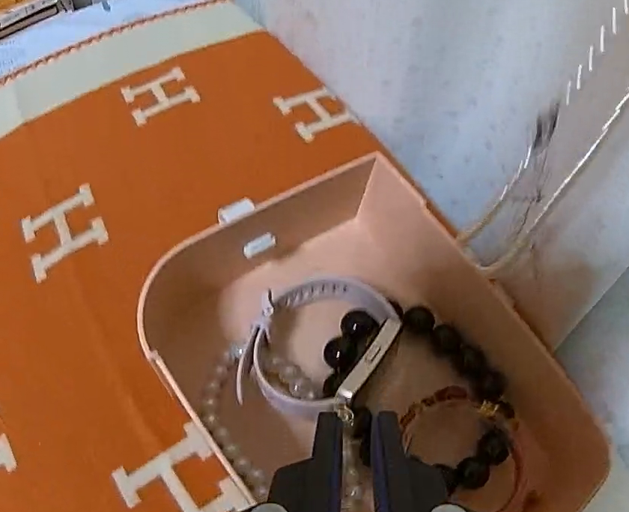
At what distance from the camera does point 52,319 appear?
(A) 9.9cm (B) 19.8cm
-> (B) 19.8cm
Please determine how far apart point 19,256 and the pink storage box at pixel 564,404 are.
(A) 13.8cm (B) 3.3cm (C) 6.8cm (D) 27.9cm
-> (D) 27.9cm
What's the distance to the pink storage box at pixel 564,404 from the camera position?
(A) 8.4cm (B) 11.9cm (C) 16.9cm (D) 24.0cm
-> (C) 16.9cm
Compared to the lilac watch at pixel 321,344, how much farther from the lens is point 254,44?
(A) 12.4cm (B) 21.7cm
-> (A) 12.4cm
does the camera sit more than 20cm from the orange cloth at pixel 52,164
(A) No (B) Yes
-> (B) Yes
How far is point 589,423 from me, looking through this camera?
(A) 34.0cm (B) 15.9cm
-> (B) 15.9cm
